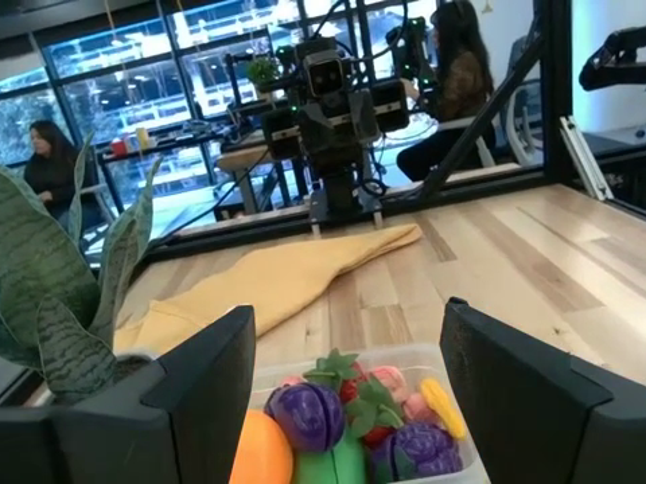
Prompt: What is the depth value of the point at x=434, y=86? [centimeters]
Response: Depth: 230.5 cm.

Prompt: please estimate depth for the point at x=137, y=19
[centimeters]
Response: Roughly 391.4 cm.

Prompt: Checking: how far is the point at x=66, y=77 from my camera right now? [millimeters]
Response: Around 4032 mm.

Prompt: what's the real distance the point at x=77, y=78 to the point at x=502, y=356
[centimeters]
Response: They're about 487.9 cm apart.

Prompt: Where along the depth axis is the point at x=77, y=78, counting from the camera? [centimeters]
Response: Estimated at 403.8 cm.

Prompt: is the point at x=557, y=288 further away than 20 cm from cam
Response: yes

